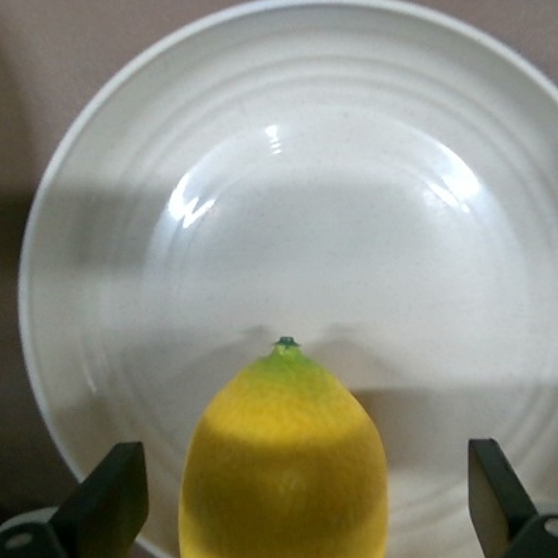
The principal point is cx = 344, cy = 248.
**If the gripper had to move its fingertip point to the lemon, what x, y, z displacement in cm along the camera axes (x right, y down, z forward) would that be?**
(-0.4, -0.2, -2.5)

